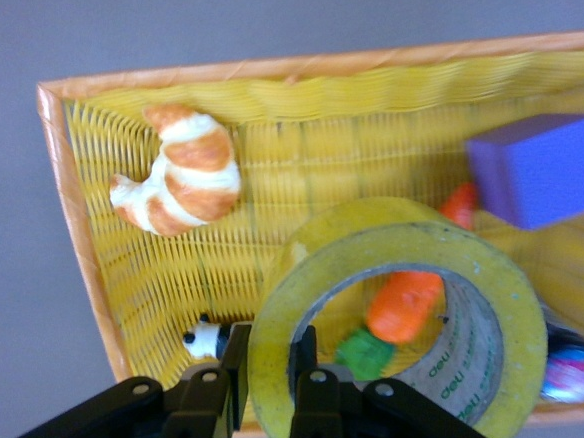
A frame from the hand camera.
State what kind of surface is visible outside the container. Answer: A plain grey surface is visible around the container.
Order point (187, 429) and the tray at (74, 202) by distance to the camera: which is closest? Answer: point (187, 429)
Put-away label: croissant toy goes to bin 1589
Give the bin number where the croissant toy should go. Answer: bin 1589
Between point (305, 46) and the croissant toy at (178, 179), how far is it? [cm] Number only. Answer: 14
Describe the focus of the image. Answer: slightly soft and blurry
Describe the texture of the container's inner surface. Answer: woven, like wicker
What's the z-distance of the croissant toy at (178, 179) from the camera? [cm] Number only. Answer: 27
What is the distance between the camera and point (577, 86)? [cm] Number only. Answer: 27
